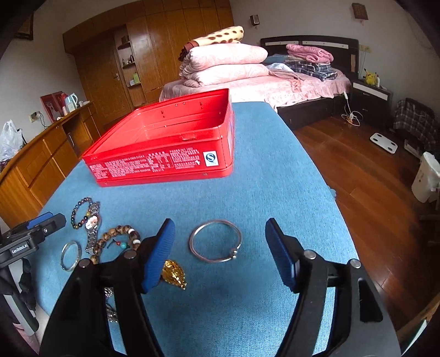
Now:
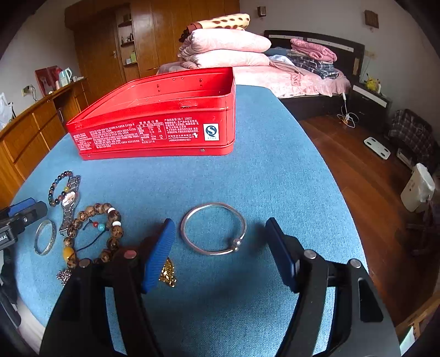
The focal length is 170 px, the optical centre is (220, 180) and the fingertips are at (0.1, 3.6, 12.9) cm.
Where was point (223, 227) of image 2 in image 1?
[224, 240]
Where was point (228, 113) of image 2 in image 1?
[223, 141]
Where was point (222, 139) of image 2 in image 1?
[221, 164]
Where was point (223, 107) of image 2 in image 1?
[218, 136]
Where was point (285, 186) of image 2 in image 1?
[278, 200]
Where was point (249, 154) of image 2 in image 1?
[246, 174]
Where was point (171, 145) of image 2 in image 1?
[177, 171]
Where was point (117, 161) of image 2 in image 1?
[131, 187]
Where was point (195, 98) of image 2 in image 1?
[193, 131]
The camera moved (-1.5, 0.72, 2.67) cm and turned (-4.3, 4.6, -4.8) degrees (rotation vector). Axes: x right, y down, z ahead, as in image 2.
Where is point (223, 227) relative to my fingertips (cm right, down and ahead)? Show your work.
In image 1: (224, 240)
Lens distortion: small
With the camera's turn undone = (224, 240) rotated by (4.3, -4.6, 4.8) degrees = (206, 226)
Disparity in x = 206 - 223 = -17 px
Pixels from centre = 206 - 220 = -14 px
Depth = (focal length * move right - pixels from centre * move ahead) / disparity = (170 * (-1.5) - (-14) * 2.67) / (-17) = (-255 - (-37.38)) / (-17) = -217.62 / (-17) = 12.8 cm
Right of the camera ≈ 0.2 cm
Down from the camera ≈ 3.7 cm
From the fingertips = (right, down, depth) - fingertips = (0.2, 3.7, 12.8) - (0.1, 3.6, 12.9) = (0.1, 0.1, -0.1) cm
Is that point where the fingertips would close? yes
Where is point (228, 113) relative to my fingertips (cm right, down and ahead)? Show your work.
In image 1: (223, 141)
Lens distortion: small
With the camera's turn undone = (223, 141) rotated by (4.3, -4.6, 4.8) degrees = (213, 127)
Disparity in x = 213 - 228 = -15 px
Pixels from centre = 213 - 220 = -7 px
Depth = (focal length * move right - pixels from centre * move ahead) / disparity = (170 * (-1.5) - (-7) * 2.67) / (-15) = (-255 - (-18.69)) / (-15) = -236.31 / (-15) = 15.8 cm
Right of the camera ≈ 0.8 cm
Down from the camera ≈ -6.6 cm
From the fingertips = (right, down, depth) - fingertips = (0.8, -6.6, 15.8) - (0.1, 3.6, 12.9) = (0.7, -10.2, 2.9) cm
Is that point where the fingertips would close? no
